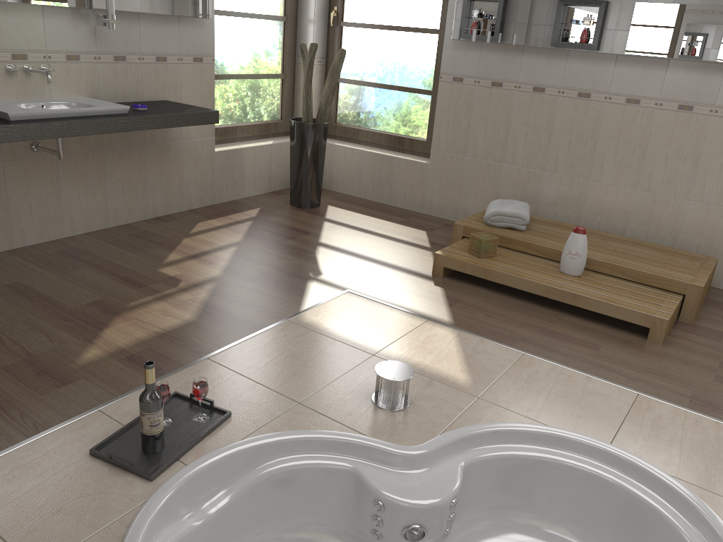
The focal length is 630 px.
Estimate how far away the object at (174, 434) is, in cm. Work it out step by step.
Edges: (90, 453), (230, 412)
Actual span ≈ 48.9 cm
Apparent span = √((230 − 90)² + (453 − 412)²) = 146 px
Distance from the camera = focal length × actual span ÷ apparent span = 630 × 48.9 ÷ 146 = 211.0 cm
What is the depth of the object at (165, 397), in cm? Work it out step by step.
Edges: (161, 380), (170, 424)
Actual span ≈ 14.9 cm
Apparent span = √((170 − 161)² + (424 − 380)²) = 45 px
Distance from the camera = focal length × actual span ÷ apparent span = 630 × 14.9 ÷ 45 = 208.6 cm
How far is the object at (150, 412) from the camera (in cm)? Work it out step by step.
Edges: (149, 360), (153, 453)
Actual span ≈ 29.2 cm
Apparent span = √((153 − 149)² + (453 − 360)²) = 93 px
Distance from the camera = focal length × actual span ÷ apparent span = 630 × 29.2 ÷ 93 = 197.8 cm
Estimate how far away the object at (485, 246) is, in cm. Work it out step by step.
Edges: (468, 245), (497, 245)
Actual span ≈ 17.0 cm
Apparent span = 497 − 468 = 29 px
Distance from the camera = focal length × actual span ÷ apparent span = 630 × 17.0 ÷ 29 = 369.3 cm
